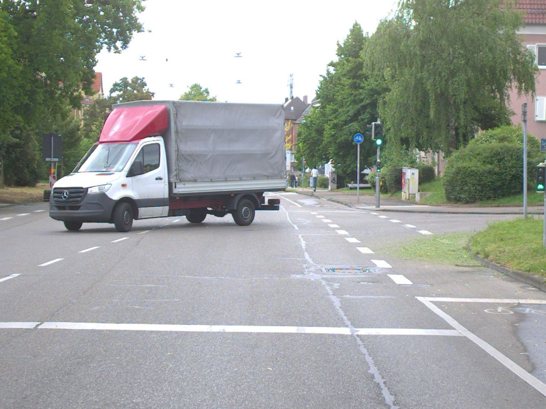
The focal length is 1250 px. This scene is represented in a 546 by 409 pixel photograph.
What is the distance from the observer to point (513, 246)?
917 inches

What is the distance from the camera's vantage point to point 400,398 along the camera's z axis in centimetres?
885

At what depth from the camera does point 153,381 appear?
9.32 meters

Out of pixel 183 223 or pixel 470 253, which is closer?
pixel 470 253

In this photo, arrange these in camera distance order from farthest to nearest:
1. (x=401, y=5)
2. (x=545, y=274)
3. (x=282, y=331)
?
(x=401, y=5), (x=545, y=274), (x=282, y=331)

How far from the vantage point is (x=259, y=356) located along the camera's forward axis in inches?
421

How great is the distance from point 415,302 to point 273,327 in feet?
10.7

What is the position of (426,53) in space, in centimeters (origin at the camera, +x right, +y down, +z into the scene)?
(666, -653, 5409)

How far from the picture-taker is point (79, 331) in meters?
12.0

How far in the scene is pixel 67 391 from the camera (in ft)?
29.1

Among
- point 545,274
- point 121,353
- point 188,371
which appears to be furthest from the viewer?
point 545,274

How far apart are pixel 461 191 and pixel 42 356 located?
120 ft

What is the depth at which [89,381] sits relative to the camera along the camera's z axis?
361 inches

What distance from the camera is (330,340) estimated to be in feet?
38.7

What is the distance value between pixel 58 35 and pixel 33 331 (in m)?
36.8

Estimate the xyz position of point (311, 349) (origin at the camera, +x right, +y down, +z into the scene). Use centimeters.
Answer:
(34, 129, 1112)

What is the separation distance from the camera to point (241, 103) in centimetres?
3224

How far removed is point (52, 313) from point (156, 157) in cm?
1741

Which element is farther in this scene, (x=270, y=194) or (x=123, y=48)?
(x=123, y=48)

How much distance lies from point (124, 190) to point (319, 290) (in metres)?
13.3

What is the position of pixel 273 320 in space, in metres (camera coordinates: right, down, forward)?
(0.00, 1.23, 13.29)

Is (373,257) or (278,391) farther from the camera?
(373,257)

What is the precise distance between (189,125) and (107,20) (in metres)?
19.9
